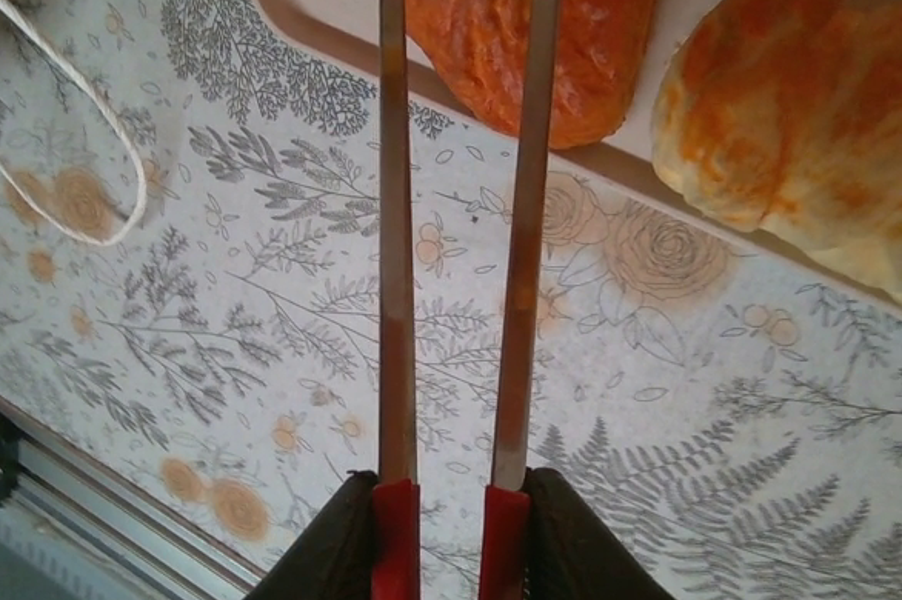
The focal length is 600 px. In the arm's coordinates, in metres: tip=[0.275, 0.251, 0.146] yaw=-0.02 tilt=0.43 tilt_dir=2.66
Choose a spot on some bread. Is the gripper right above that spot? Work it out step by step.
Bread: pixel (791, 117)
Spot straight below the gripper: (451, 500)
Error right in the picture ≈ 0.052 m
Error up in the picture ≈ 0.057 m
Picture right, in the arm's axes = (cos(yaw), sin(yaw)) = (cos(-0.02), sin(-0.02)) = (1.000, -0.020)
Picture up, in the arm's axes = (-sin(yaw), cos(yaw)) = (0.020, 1.000)
Move = error right * picture right + error up * picture up = 0.052 * (1.000, -0.020) + 0.057 * (0.020, 1.000) = (0.053, 0.056) m
Target = tip + move = (0.275, 0.251) + (0.053, 0.056) = (0.328, 0.307) m
Distance to move = sqrt(0.053^2 + 0.056^2) = 0.077 m
Lined up (within 0.02 m)? 0.077 >= 0.02, so no
